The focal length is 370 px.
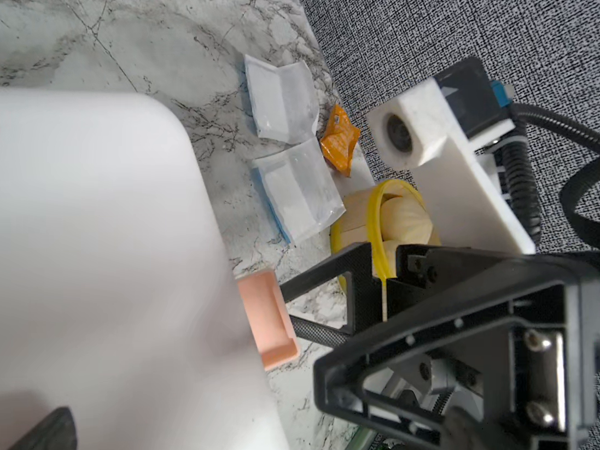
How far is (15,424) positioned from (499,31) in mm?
609

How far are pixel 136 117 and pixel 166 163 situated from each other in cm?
2.1

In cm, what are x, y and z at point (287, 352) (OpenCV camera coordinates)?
(-0.7, 5.7, 17.7)

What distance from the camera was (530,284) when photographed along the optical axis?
0.117 m

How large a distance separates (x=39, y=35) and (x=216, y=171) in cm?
17.1

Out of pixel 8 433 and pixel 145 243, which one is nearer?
pixel 8 433

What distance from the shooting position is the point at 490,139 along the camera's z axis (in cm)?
17.8

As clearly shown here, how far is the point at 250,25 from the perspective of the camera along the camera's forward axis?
438 millimetres

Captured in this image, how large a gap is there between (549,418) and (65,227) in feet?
0.517

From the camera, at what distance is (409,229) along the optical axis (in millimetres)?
467

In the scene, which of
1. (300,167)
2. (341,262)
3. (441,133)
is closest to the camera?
(441,133)

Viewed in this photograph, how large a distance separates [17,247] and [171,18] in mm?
314

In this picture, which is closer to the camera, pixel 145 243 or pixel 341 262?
pixel 145 243

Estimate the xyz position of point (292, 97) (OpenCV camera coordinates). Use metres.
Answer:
(-0.011, -0.144, 0.442)

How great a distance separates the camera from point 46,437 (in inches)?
2.98

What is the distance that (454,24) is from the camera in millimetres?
535

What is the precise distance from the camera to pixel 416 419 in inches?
4.96

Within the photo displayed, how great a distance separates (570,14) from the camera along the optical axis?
0.474 m

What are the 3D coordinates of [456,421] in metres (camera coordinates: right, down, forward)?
(0.036, 0.044, 0.094)

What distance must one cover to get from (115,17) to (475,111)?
29.4cm

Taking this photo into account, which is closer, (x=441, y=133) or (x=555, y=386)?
(x=555, y=386)

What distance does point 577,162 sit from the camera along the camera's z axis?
0.511m

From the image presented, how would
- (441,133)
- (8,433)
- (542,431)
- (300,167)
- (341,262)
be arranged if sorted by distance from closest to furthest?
(8,433)
(542,431)
(441,133)
(341,262)
(300,167)
